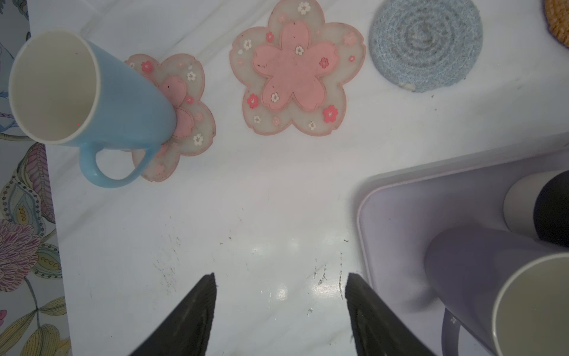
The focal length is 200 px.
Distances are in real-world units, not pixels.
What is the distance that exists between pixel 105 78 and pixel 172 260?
19.9 cm

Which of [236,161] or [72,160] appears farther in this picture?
[72,160]

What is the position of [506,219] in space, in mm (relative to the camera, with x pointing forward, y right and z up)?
(198, 223, -43)

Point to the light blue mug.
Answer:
[92,93]

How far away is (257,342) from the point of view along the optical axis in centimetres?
23.7

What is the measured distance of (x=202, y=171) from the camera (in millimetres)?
248

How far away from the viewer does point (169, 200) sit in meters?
0.254

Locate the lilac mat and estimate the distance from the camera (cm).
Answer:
(430, 200), 20.9 cm

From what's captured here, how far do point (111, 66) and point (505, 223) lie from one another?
0.384 m

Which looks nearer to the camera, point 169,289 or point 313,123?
point 313,123

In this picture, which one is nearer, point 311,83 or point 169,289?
point 311,83

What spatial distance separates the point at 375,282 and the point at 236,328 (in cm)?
17.1

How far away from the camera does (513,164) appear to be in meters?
0.198

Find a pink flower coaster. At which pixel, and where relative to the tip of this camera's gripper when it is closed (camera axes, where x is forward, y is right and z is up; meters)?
(196, 129), offset (0.153, -0.105, 0.102)

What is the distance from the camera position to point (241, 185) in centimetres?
24.1

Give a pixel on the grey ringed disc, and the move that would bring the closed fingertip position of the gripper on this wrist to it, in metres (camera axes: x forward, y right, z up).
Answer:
[426,43], offset (0.113, 0.151, 0.177)

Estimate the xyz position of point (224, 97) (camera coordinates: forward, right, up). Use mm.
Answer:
(244, -70, 86)

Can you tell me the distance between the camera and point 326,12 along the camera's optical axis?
8.93 inches

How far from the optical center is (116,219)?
0.265m

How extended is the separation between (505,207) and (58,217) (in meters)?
0.541

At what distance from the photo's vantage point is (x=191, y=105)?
24.9 centimetres
